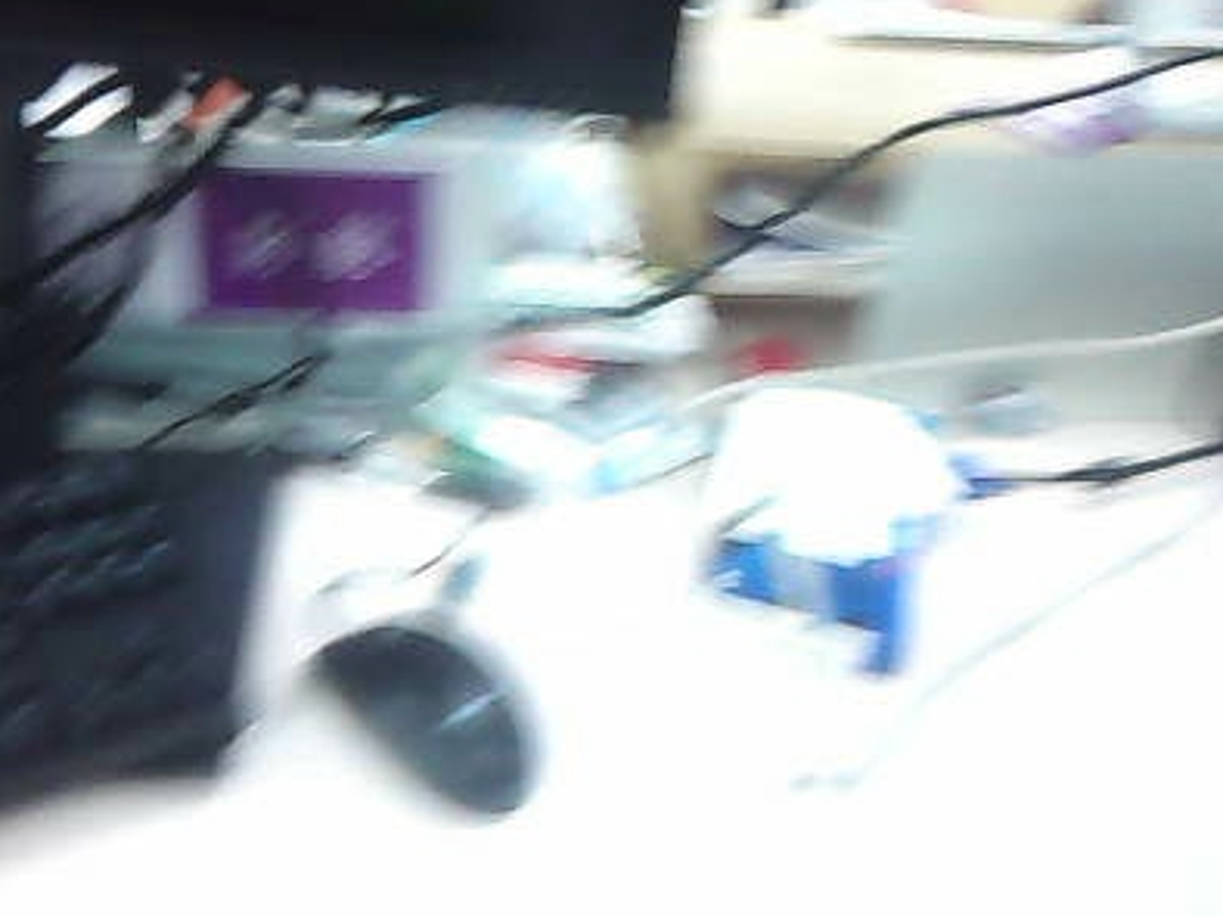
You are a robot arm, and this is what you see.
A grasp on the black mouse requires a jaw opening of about 0.048 meters.
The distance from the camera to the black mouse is 0.529 meters.
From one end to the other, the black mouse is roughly 0.095 meters.
